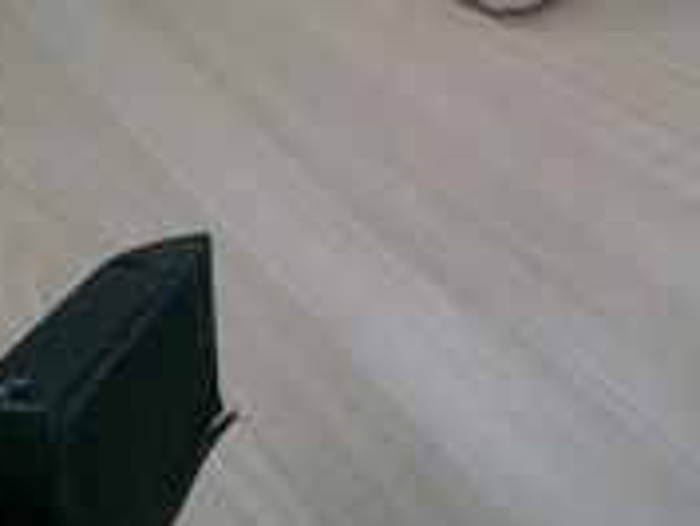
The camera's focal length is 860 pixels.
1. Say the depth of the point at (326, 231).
I'd estimate 0.19 metres.
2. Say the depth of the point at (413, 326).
I'd estimate 0.17 metres.
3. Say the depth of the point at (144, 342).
I'd estimate 0.08 metres.
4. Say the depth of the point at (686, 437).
I'd estimate 0.15 metres.
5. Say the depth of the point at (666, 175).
I'd estimate 0.19 metres.
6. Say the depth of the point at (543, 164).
I'd estimate 0.20 metres.
